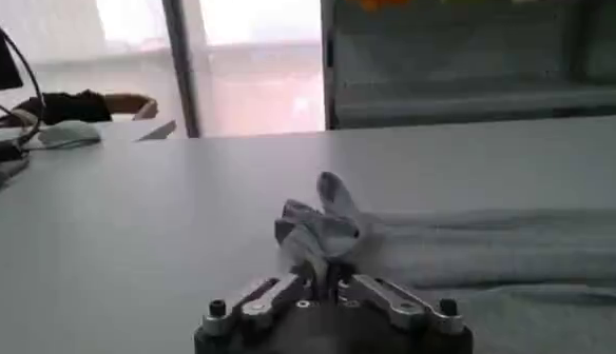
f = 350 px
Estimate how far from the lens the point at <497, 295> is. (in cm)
It's roughly 20.0 cm from the lens.
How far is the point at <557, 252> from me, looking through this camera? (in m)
The depth is 0.232 m.
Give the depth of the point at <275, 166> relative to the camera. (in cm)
Depth: 43.7 cm.
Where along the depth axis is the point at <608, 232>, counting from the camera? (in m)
About 0.255 m from the camera.
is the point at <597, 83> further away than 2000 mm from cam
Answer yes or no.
No
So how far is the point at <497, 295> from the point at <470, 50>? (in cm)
~137.7 cm
